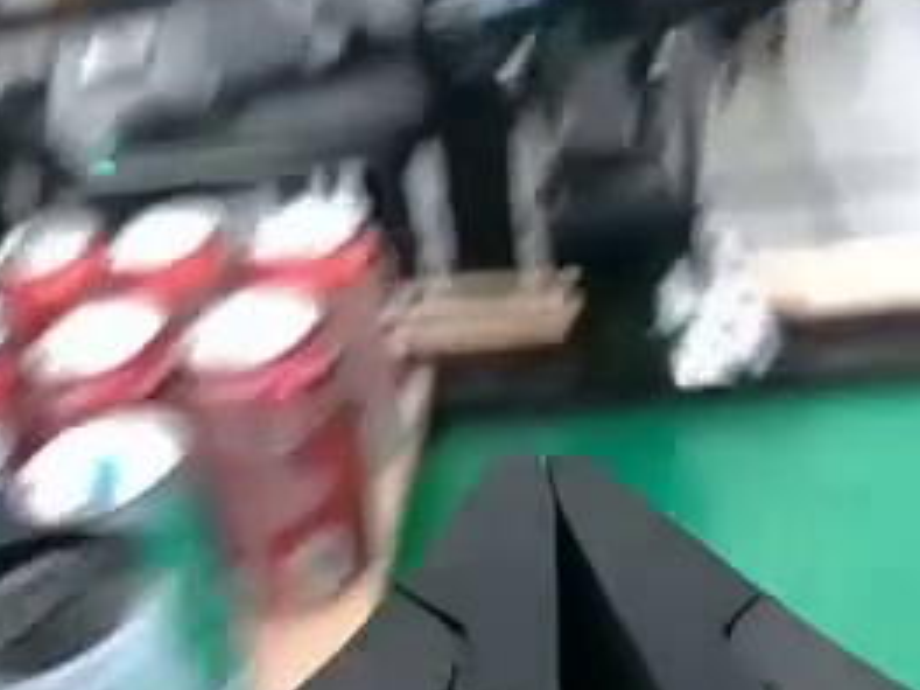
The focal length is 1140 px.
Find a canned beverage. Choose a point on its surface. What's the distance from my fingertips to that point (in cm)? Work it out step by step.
Where the fingertips would meet: at (548, 500), depth: about 10.9 cm
Canned beverage: at (264, 387), depth: about 42.7 cm
Ahead = object depth - fingertip depth = 42.7 - 10.9 = 31.8 cm
Right of the fingertips: about -7.6 cm
Down from the fingertips: about 1.2 cm
Straight-line distance = sqrt(ahead^2 + right^2 + down^2) = sqrt(31.8^2 + (-7.6)^2 + 1.2^2) = 32.7 cm
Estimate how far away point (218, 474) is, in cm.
45.2
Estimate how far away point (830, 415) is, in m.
0.631
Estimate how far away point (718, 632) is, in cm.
6.9
